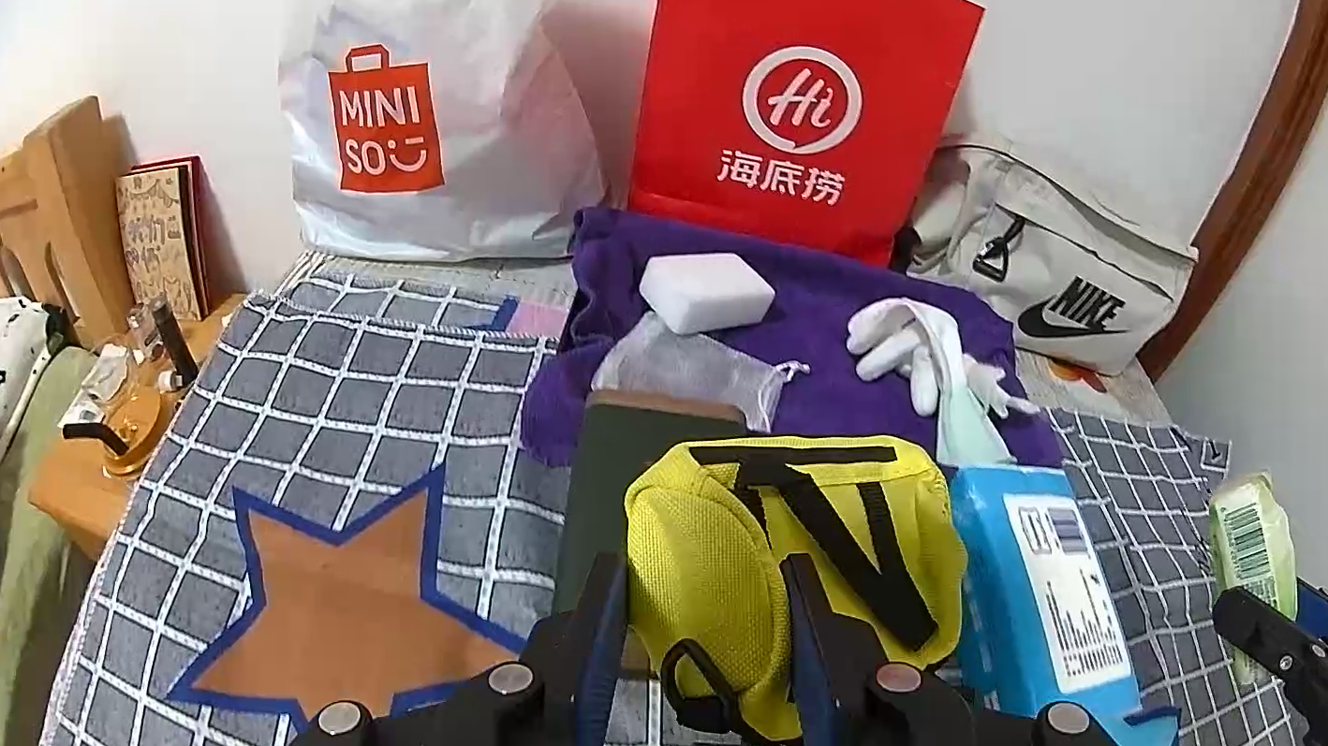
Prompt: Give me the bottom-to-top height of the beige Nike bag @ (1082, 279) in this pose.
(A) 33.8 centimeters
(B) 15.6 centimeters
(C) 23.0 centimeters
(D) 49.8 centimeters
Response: B

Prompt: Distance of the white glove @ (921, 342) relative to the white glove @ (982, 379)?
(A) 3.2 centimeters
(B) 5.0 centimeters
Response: B

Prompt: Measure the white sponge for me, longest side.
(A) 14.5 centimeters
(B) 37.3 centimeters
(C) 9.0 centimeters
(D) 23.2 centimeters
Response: C

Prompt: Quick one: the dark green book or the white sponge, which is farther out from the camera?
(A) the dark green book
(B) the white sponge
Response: B

